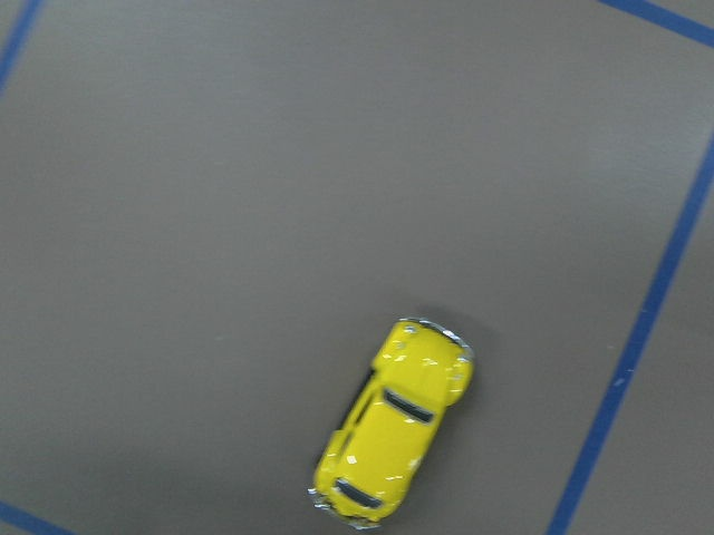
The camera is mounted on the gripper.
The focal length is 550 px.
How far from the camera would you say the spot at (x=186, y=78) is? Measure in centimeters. Roughly 30.3 centimeters from the viewpoint.
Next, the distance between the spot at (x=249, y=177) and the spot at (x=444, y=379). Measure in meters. Somewhere around 0.152 meters.
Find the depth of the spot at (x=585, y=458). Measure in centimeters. It's 29.1 centimeters away.
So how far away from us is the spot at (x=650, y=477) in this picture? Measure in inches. Approximately 11.4 inches.
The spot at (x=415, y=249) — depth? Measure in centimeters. About 29.5 centimeters.
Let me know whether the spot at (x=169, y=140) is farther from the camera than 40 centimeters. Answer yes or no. no
